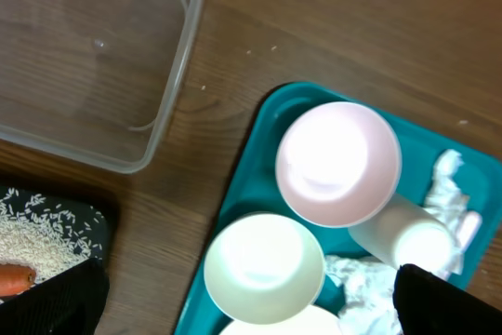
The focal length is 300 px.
Q: In the camera image, which side of the hand is the bowl at (264, 264) on: right or left?
A: Right
Q: Can you tell me which way the gripper should slide sideways to line up with the teal tray at (481, 178)?
A: Right
Q: To place the bowl at (264, 264) at the teal tray at (481, 178), would a person move it down or up in the picture?
A: Up
Q: Would moving the gripper ahead by 0.3m carry its fingertips past the bowl at (264, 264)? Answer yes or no.
A: Yes
